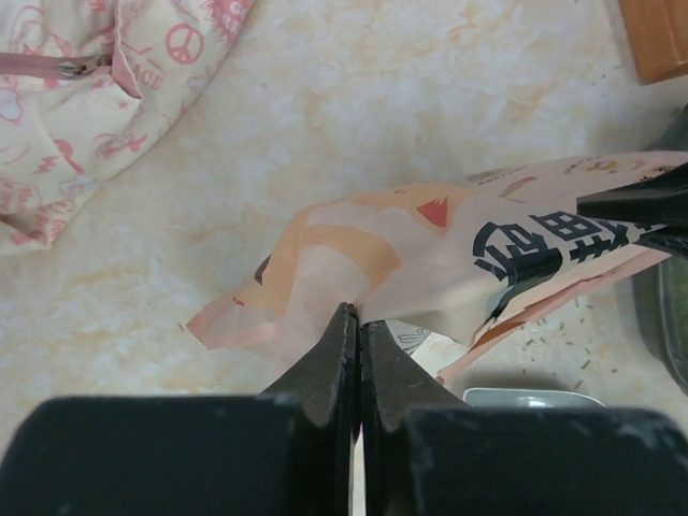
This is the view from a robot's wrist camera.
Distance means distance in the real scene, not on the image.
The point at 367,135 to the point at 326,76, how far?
65 millimeters
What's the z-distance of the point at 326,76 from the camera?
423 millimeters
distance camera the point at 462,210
170 millimeters
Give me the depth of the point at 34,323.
412 millimeters
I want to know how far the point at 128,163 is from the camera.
403 millimeters
